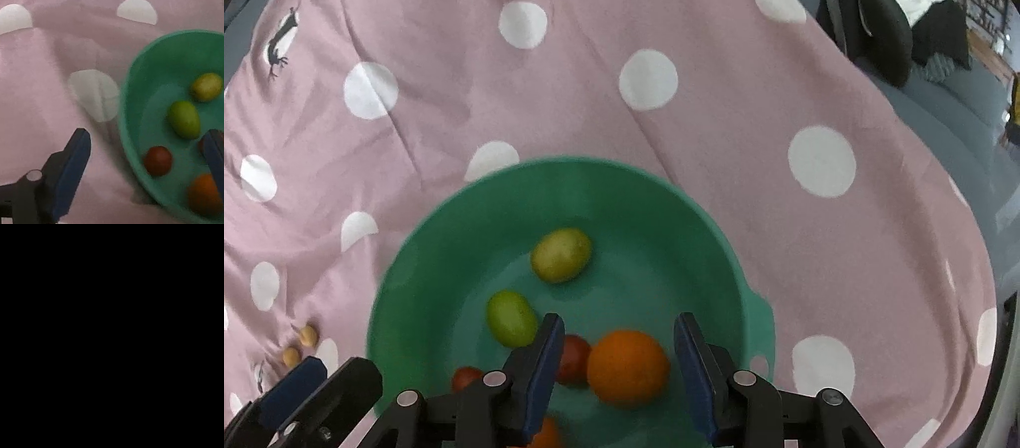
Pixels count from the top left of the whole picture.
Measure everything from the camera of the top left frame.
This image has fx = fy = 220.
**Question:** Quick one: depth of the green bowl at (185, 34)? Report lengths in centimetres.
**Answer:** 20.8 cm.

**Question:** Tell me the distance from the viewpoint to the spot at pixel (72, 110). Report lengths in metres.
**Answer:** Its depth is about 0.212 m.

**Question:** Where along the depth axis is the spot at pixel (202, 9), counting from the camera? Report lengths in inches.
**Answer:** The depth is 13.0 in.

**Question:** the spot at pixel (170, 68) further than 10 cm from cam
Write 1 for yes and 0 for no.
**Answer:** 1

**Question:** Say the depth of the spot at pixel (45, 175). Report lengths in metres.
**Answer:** The camera is 0.085 m from the spot at pixel (45, 175).

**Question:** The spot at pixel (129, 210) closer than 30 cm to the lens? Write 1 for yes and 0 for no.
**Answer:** 1

